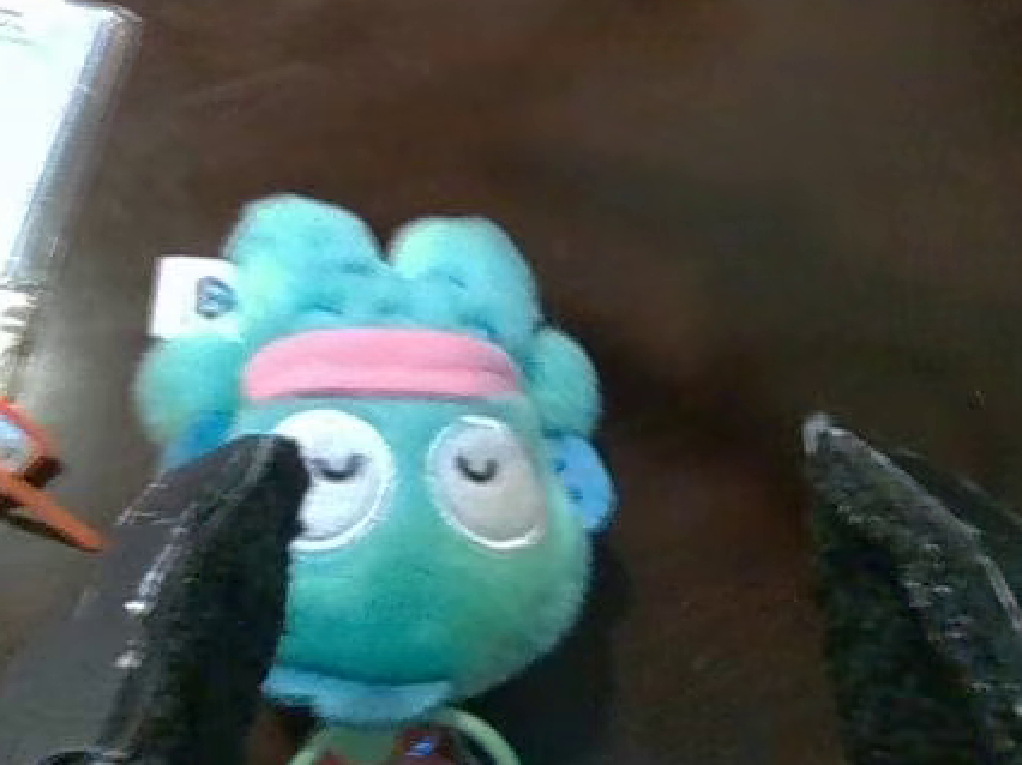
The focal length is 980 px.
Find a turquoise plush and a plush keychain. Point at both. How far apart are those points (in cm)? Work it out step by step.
Turquoise plush: pixel (437, 579), depth ~ 14.7 cm
Plush keychain: pixel (437, 406), depth ~ 15.9 cm
Difference across the image ~ 2.5 cm
Depth difference = 15.9 - 14.7 = 1.2 cm
Total distance = sqrt(difference across the image**2 + depth difference**2) = sqrt(2.5**2 + 1.2**2) = 2.8 cm
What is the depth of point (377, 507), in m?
0.147
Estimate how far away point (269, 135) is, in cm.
24.4
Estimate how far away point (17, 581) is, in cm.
18.3
